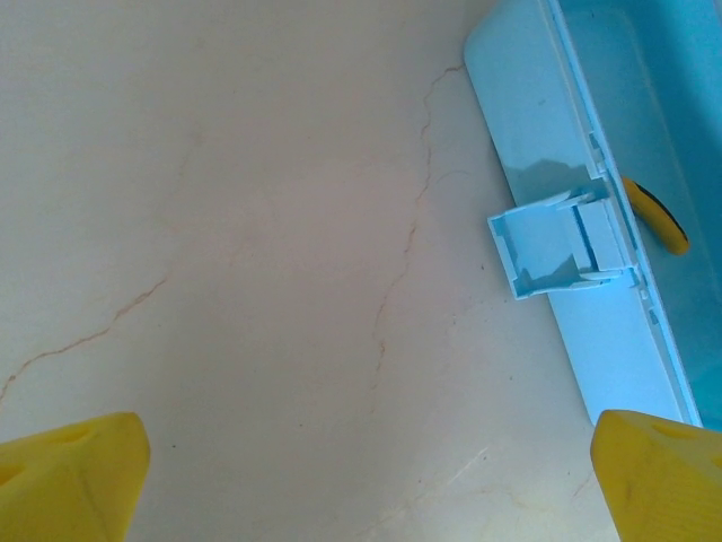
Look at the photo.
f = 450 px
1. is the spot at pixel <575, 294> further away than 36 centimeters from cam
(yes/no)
No.
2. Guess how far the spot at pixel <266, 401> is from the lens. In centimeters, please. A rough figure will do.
About 20 centimeters.
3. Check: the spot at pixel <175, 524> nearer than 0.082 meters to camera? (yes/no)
No.
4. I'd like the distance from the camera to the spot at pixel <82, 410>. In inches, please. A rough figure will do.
About 7 inches.
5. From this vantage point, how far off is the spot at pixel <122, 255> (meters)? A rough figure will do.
About 0.19 meters.
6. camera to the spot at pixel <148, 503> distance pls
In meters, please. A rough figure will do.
About 0.19 meters.
